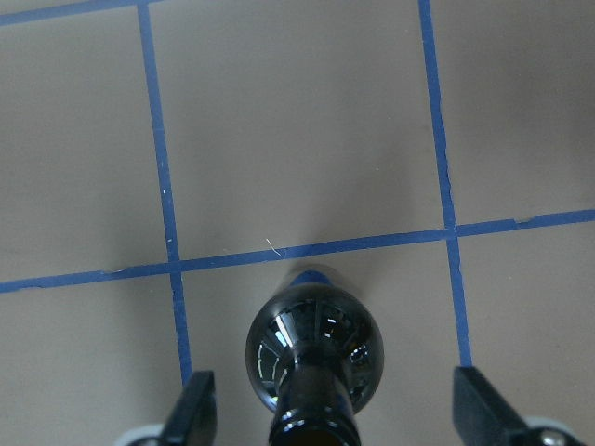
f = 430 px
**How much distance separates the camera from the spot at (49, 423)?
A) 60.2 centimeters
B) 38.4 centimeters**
B

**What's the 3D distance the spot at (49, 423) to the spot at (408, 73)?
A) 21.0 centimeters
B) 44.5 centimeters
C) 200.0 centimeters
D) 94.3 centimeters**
B

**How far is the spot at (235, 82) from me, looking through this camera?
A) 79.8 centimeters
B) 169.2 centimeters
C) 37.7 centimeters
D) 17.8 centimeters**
C

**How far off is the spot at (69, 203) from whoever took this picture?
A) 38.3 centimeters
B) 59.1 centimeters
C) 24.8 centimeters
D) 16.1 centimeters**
A

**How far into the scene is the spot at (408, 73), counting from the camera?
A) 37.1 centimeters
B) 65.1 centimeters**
A

